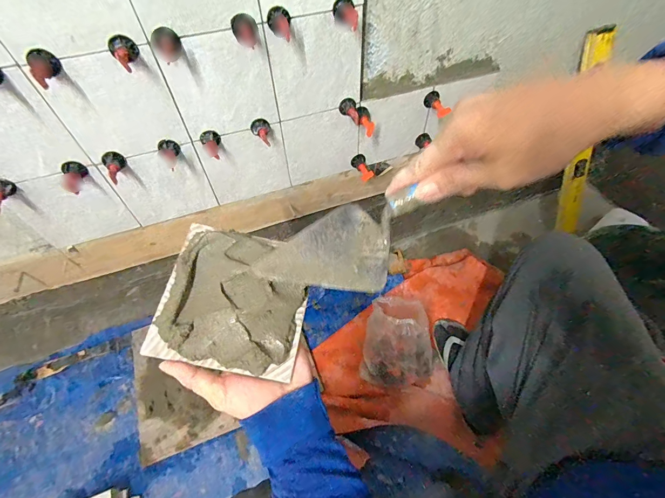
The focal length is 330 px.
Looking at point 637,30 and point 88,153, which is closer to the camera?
point 88,153

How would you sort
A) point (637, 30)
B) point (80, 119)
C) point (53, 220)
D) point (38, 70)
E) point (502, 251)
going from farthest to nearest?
1. point (502, 251)
2. point (637, 30)
3. point (53, 220)
4. point (80, 119)
5. point (38, 70)

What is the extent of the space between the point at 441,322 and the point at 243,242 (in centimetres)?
70.4

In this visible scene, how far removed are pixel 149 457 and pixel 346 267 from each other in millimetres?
745

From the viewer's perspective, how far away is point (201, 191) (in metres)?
0.634

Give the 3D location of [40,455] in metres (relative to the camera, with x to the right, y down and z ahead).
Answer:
(-0.669, 0.474, 0.755)

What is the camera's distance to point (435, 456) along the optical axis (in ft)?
2.256

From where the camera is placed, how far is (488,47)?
0.635m

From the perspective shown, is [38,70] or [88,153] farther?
[88,153]

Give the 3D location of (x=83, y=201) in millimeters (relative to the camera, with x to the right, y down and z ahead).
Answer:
(-420, -81, 558)

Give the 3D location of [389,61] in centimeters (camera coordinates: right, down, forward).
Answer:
(10.2, -33.2, 58.3)

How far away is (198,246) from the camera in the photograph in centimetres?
35.3

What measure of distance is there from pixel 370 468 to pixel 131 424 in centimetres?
57.0

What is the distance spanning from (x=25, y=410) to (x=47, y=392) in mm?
54

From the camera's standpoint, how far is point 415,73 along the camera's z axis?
0.623m

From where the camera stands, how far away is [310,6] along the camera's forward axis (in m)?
0.459

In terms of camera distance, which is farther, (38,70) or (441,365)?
(441,365)

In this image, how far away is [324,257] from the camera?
1.097 feet

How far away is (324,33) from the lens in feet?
1.607

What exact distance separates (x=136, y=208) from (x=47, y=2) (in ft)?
1.044

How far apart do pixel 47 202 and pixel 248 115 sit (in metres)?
0.359

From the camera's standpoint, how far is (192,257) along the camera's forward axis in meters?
0.348

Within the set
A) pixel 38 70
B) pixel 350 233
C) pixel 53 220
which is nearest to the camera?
pixel 350 233
